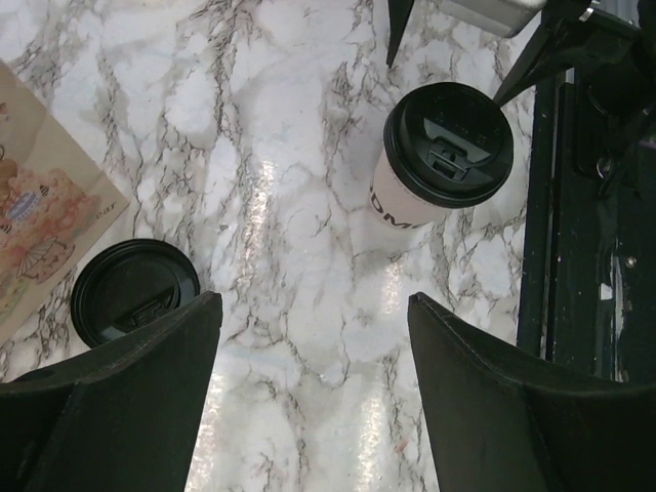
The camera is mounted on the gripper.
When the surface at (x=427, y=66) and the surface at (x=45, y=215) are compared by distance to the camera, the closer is the surface at (x=45, y=215).
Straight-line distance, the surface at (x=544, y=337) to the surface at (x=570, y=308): 3.9cm.
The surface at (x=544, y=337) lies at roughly 37.2cm from the camera.
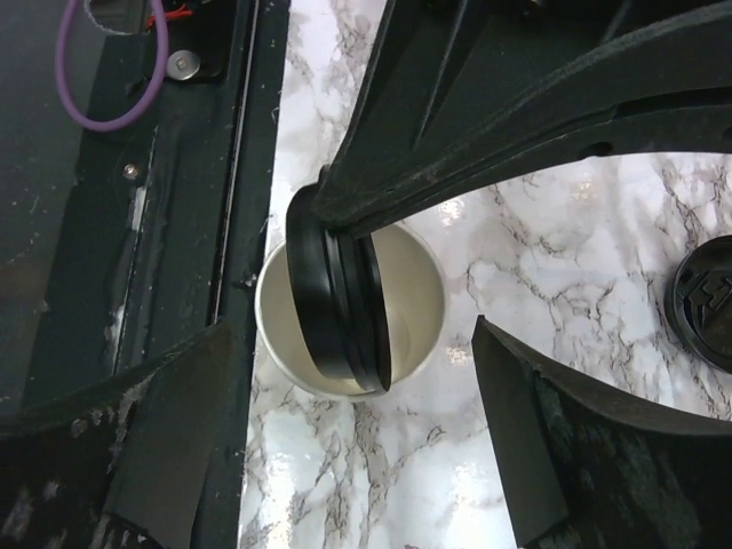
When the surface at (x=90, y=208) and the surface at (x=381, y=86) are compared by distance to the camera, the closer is the surface at (x=381, y=86).
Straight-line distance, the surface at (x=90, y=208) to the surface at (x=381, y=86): 30.4cm.
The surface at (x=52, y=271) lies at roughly 33.3cm from the camera.
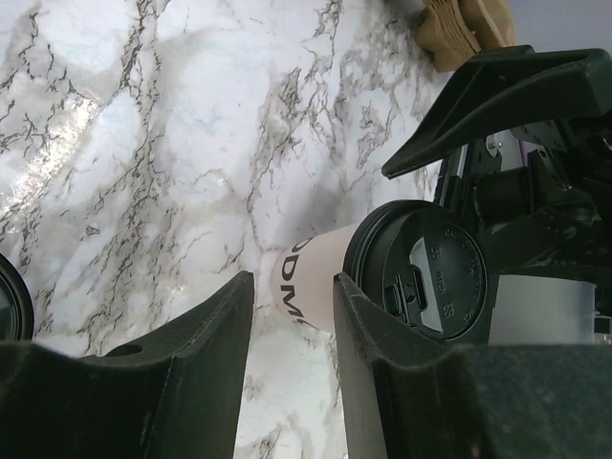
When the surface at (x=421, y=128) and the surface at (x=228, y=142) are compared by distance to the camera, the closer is the surface at (x=421, y=128).
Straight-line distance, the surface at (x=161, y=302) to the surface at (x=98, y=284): 3.6cm.
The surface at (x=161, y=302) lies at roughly 22.3cm from the camera.
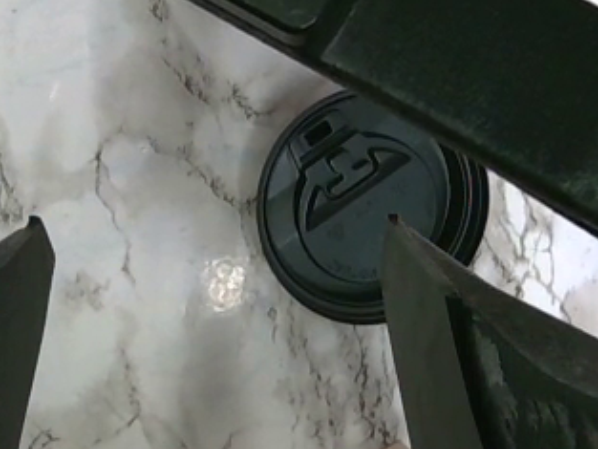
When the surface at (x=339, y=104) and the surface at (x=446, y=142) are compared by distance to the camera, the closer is the surface at (x=446, y=142).
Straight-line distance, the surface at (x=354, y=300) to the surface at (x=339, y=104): 7.7cm.
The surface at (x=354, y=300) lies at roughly 29.9cm from the camera.
